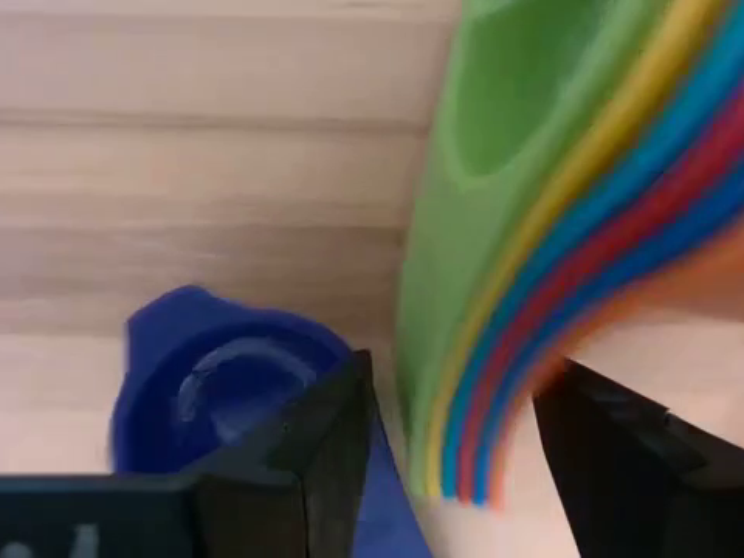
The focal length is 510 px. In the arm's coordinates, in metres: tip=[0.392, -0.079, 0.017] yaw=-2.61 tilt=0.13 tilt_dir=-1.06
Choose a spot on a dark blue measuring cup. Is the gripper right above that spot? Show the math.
Dark blue measuring cup: at (223, 358)
Spot straight below the gripper: (460, 369)
Error right in the image ≈ -0.055 m
Error up in the image ≈ -0.001 m
Image right, in the arm's axes = (cos(yaw), sin(yaw)) = (cos(-2.61), sin(-2.61)) = (-0.862, -0.507)
Image up, in the arm's axes = (-sin(yaw), cos(yaw)) = (0.507, -0.862)
Move = error right · image right + error up · image up = -0.055 · (-0.862, -0.507) + (-0.001) · (0.507, -0.862) = (0.047, 0.029) m
Goal = tip + move = (0.392, -0.079) + (0.047, 0.029) = (0.439, -0.050) m
Distance to move = √(0.047² + 0.029²) = 0.055 m
Lined up (within 0.02 m)? 0.055 ≥ 0.02, so no
